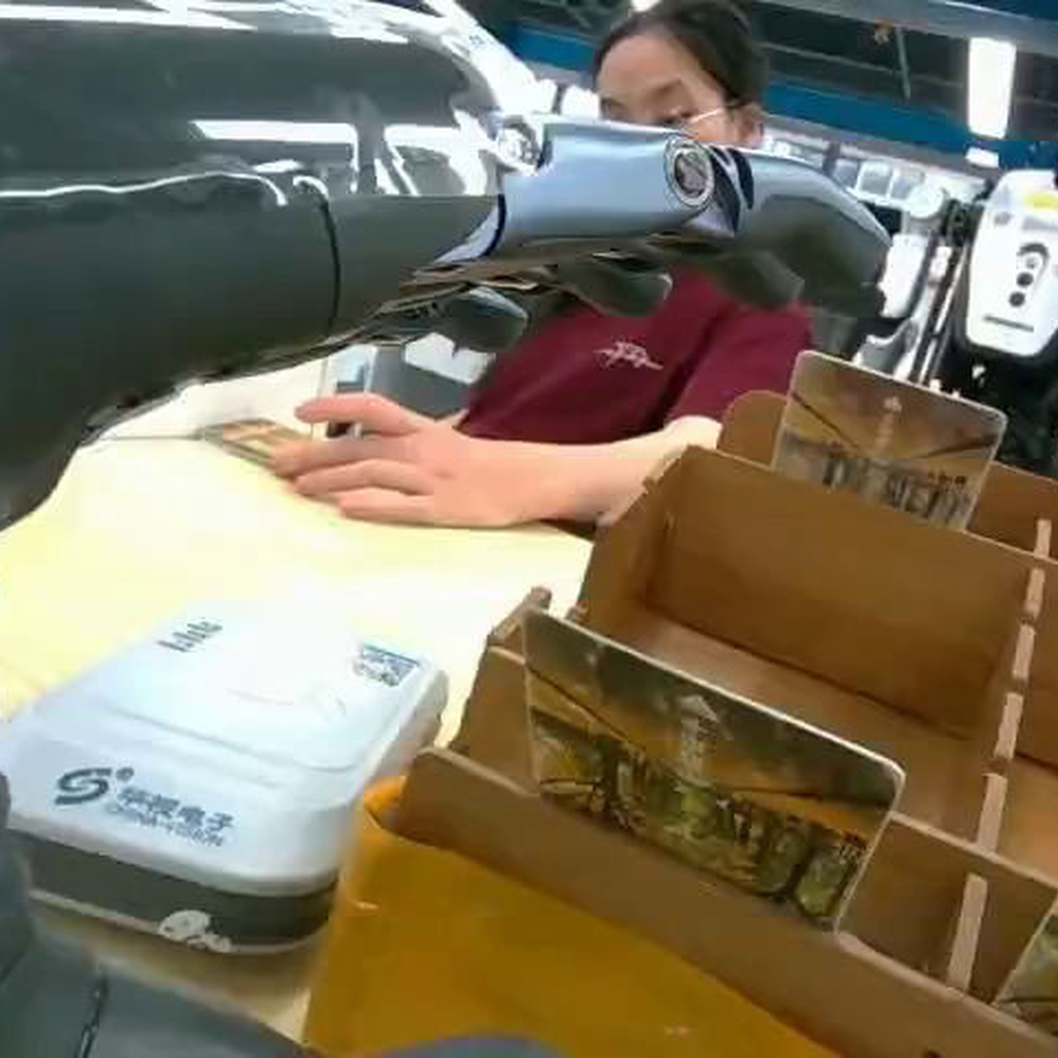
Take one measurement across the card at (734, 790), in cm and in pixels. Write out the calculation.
Physical size ≈ 5.1 cm
Endpoints: (528, 700), (867, 848)
Apparent size = √((867 − 528)² + (848 − 700)²) = 370 px
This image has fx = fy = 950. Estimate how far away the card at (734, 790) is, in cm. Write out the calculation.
Depth = focal length × physical size / apparent size = 950 × 5.1 / 370 = 13.1 cm
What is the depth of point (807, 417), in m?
0.24
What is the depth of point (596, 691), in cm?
12.8
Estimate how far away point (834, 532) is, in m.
0.24
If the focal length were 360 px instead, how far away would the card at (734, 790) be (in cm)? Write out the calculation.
Depth = focal length × physical size / apparent size = 360 × 5.1 / 370 = 5.0 cm
